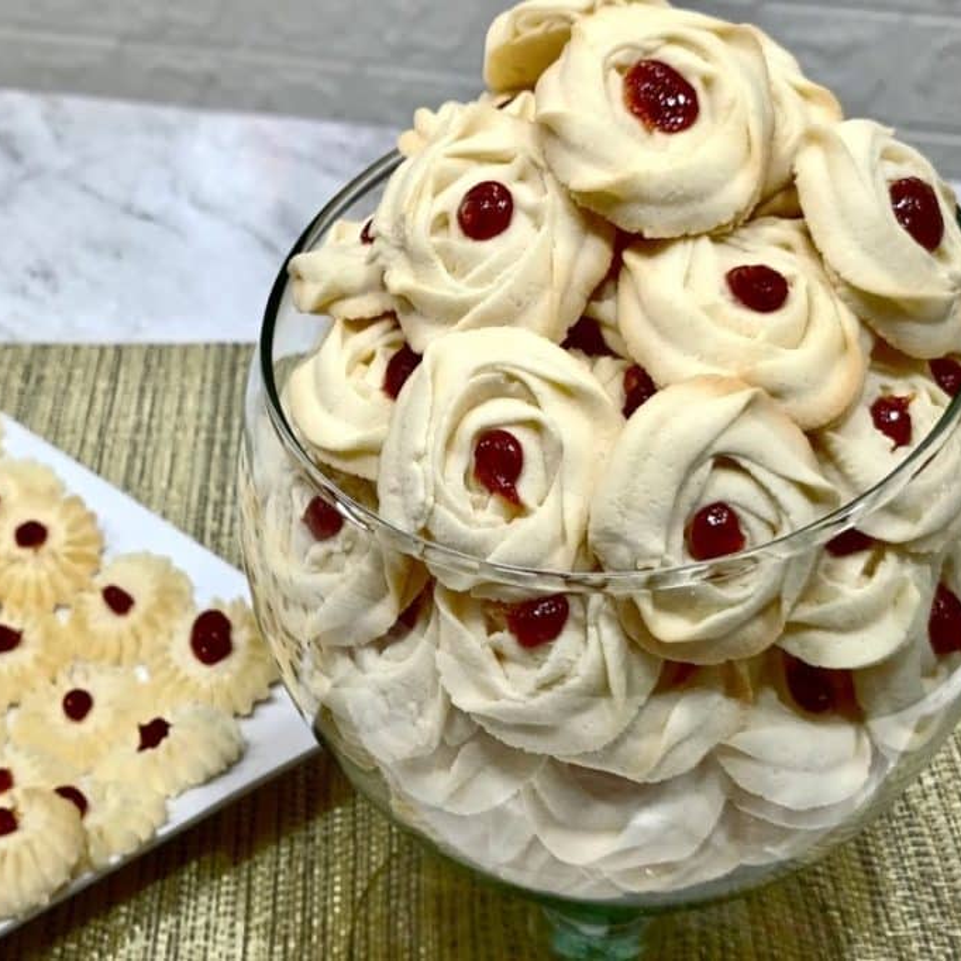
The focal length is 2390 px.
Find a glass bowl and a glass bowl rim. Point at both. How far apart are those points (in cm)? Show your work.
Glass bowl: at (620, 747), depth: about 49.9 cm
Glass bowl rim: at (602, 578), depth: about 48.0 cm
Offset in the image plane: about 3.7 cm
Depth offset = 49.9 - 48.0 = 1.9 cm
Straight-line distance = sqrt(offset in the image plane^2 + depth offset^2) = sqrt(3.7^2 + 1.9^2) = 4.2 cm
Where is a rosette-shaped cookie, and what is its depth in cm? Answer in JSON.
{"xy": [709, 513], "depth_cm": 49.6}
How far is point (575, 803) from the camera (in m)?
0.517
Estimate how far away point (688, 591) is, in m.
0.479
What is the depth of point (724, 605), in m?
0.481
